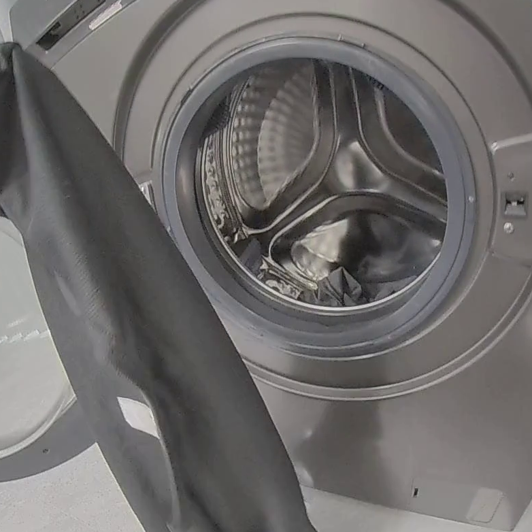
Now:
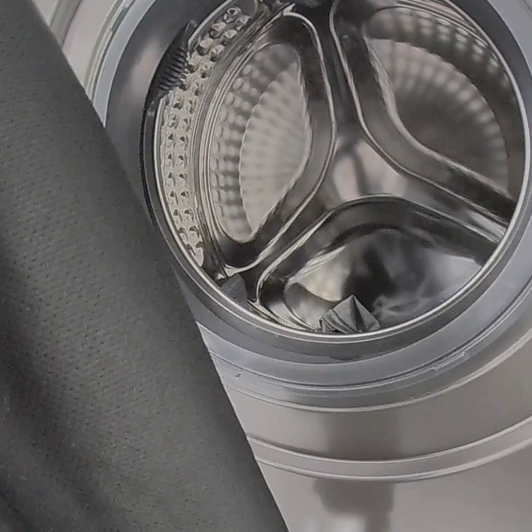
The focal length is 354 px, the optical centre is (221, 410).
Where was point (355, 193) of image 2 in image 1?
[352, 183]
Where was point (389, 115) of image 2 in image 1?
[383, 129]
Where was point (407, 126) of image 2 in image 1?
[396, 139]
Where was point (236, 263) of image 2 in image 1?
[252, 225]
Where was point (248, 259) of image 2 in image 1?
[263, 223]
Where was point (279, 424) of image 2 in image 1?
[282, 362]
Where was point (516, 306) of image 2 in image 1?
[418, 316]
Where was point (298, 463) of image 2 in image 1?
[291, 386]
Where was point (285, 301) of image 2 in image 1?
[291, 259]
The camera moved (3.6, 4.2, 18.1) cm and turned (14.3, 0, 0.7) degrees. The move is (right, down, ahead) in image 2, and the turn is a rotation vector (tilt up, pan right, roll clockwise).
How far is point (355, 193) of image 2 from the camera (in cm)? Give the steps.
In image 1: (352, 183)
Lens distortion: too large to triangulate
Depth by eye ≈ 40.0 cm
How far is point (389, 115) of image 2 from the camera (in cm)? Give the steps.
In image 1: (383, 129)
Lens distortion: too large to triangulate
Depth by eye ≈ 32.5 cm
